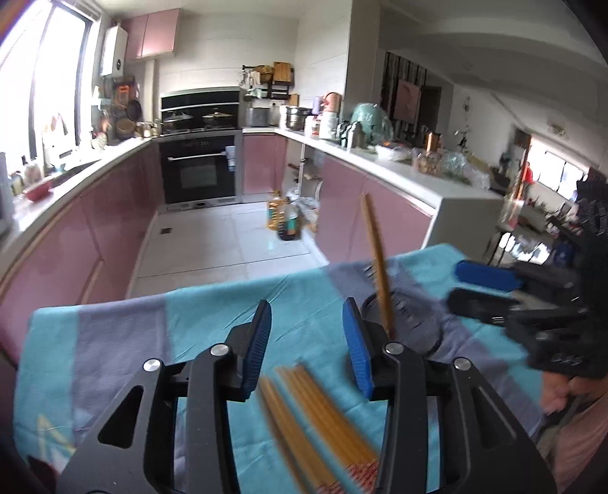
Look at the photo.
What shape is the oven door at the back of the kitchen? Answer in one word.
Rectangular
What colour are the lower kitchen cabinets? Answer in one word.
Pink
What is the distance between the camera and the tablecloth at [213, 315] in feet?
1.0
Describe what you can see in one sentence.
Black gripper fingers with blue inner pads are held over a cloth-covered table with several chopsticks on it, with a kitchen with an oven and long counters in the background.
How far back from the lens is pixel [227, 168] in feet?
7.0
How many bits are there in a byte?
Eight bits
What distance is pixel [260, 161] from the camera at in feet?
7.4
